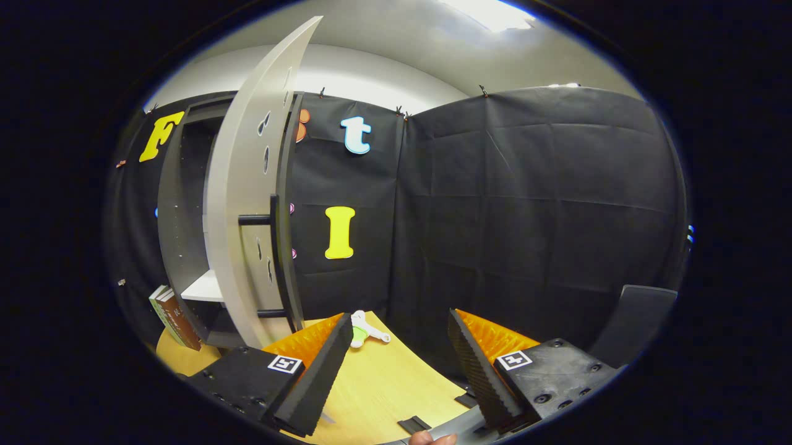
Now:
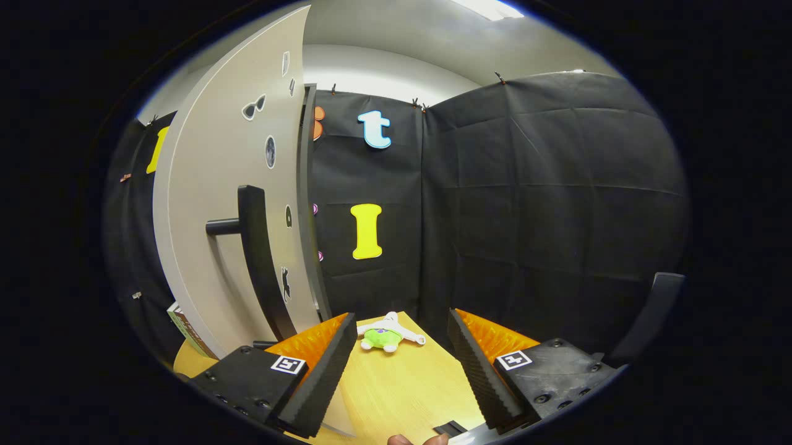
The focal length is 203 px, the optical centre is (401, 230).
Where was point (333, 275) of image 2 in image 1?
[305, 273]
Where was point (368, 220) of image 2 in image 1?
[341, 222]
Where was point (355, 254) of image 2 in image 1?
[327, 254]
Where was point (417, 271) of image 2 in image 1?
[386, 274]
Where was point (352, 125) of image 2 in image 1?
[334, 129]
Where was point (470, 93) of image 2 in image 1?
[453, 105]
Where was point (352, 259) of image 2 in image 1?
[325, 259]
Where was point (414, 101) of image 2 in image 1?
[398, 109]
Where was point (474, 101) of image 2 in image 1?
[455, 113]
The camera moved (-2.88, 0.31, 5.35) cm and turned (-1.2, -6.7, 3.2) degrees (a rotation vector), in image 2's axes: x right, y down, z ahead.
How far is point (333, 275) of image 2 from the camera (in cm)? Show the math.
In image 1: (305, 273)
Lens distortion: too large to triangulate
Estimated depth ≈ 109.6 cm
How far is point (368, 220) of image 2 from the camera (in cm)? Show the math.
In image 1: (341, 222)
Lens distortion: small
With the camera's turn undone = (341, 222) rotated by (1.2, 6.7, -3.2) degrees = (366, 221)
Shift in x = 366 − 368 = -2 px, too small to triangulate
Estimated depth ≈ 118.0 cm
